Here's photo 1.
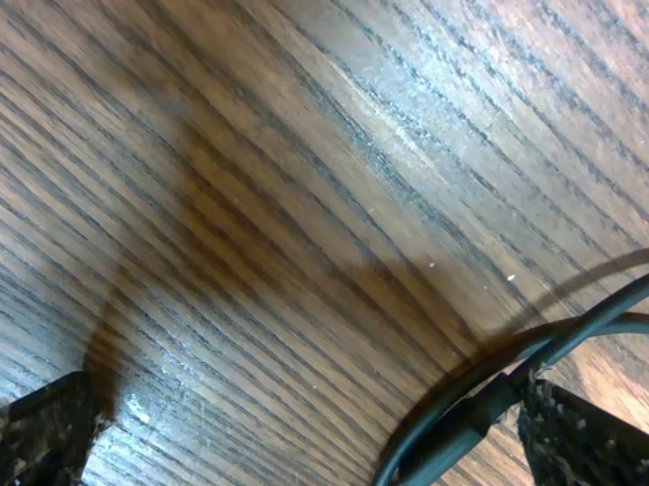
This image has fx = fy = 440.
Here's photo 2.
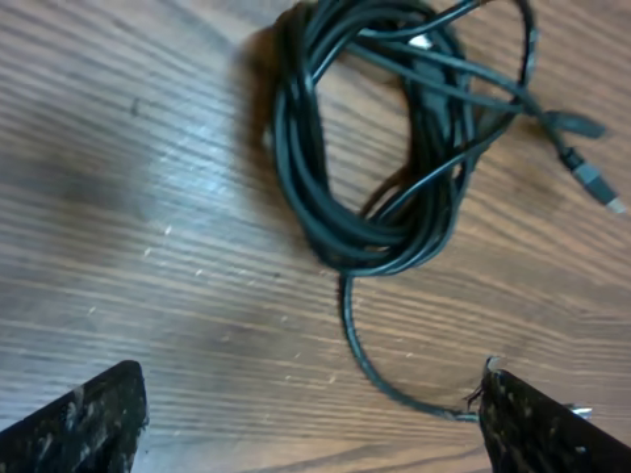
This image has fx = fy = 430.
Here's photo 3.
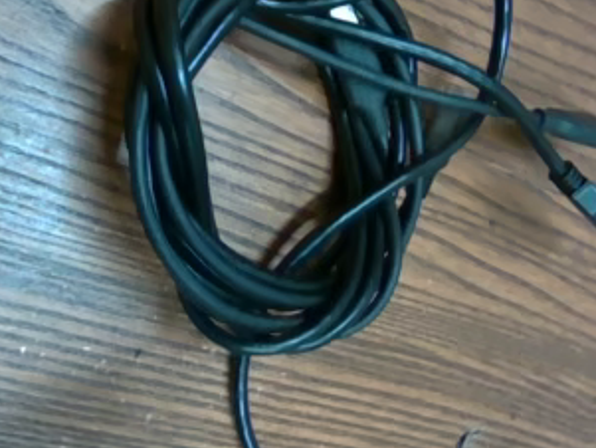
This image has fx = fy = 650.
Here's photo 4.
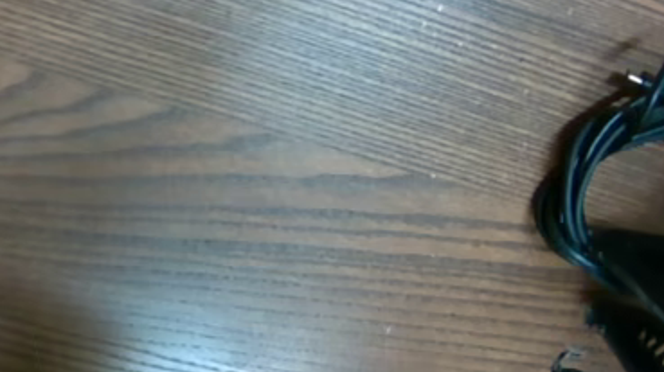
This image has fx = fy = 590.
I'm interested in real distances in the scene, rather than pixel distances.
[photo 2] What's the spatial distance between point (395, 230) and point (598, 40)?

191 mm.

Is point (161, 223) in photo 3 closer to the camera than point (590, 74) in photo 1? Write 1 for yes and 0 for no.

0

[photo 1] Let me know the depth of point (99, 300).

90 mm.

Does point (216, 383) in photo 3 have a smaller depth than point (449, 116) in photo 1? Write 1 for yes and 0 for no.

0

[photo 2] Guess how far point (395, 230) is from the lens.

170 mm.

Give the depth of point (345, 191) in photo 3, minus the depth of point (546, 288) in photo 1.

110 mm.

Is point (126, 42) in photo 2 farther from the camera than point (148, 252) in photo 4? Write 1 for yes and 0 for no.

0

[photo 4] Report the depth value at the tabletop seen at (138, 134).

268 mm.

